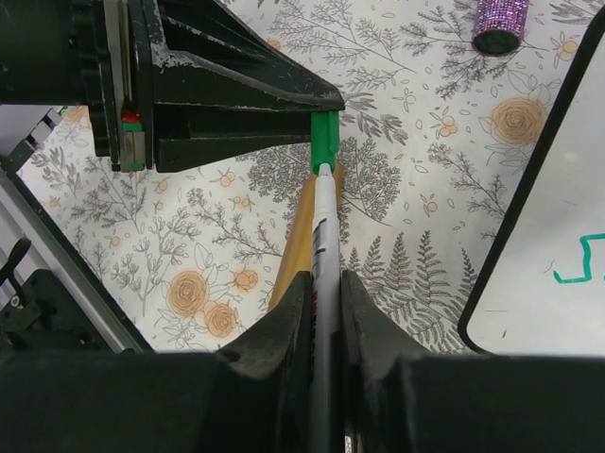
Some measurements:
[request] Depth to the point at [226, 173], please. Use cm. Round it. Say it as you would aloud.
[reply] thirty-seven centimetres
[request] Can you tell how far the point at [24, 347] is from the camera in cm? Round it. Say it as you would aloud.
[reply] thirty-one centimetres
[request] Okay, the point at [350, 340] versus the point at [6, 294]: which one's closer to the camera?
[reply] the point at [350, 340]
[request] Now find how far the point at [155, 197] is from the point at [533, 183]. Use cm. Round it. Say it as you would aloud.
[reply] thirty-two centimetres
